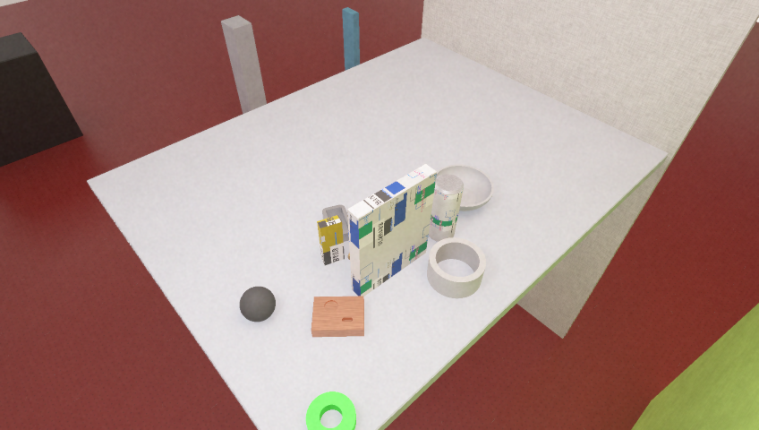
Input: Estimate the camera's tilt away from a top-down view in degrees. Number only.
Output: 44
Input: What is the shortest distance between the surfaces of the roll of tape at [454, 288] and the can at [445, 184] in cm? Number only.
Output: 2.7
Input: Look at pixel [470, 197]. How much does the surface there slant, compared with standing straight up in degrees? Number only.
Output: 89
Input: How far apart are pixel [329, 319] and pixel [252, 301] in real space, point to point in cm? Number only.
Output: 12.5
